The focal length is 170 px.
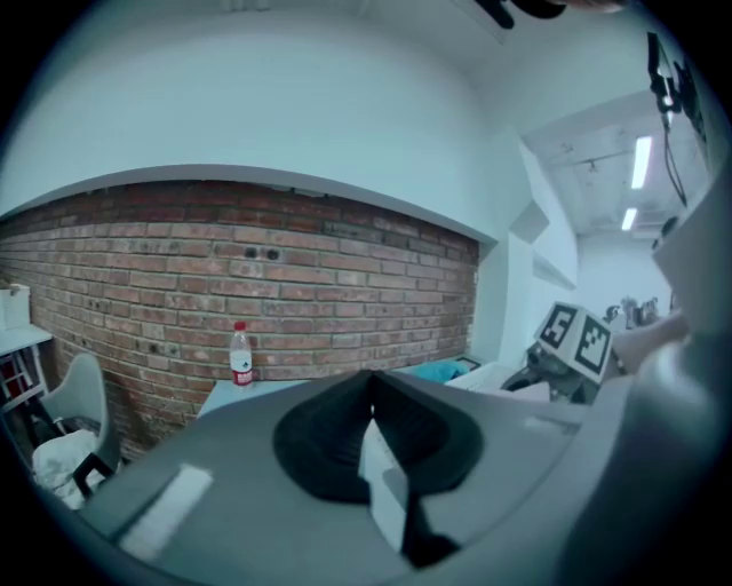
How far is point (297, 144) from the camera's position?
0.408 m

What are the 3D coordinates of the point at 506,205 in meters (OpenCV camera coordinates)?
(0.776, -0.463, 0.757)

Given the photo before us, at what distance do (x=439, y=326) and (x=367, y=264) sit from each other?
0.496m

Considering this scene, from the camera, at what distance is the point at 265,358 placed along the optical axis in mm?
525

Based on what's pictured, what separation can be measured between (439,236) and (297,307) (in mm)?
723

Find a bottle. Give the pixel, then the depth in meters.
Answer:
(239, 353), 0.422 meters

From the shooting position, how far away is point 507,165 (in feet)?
2.315

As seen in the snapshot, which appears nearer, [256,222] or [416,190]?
[256,222]

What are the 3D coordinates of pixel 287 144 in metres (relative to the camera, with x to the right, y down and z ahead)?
(-0.236, -0.425, 0.396)

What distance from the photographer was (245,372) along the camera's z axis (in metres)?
0.426

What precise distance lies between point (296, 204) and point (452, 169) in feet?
2.264

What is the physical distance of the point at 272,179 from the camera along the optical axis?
43.9cm

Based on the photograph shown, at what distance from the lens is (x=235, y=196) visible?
459mm

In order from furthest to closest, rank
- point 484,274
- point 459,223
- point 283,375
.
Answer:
point 484,274 → point 459,223 → point 283,375

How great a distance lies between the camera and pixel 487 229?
0.762 meters

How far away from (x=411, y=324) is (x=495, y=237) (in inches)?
26.45

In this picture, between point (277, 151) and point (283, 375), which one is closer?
point (277, 151)

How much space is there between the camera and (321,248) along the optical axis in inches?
23.25
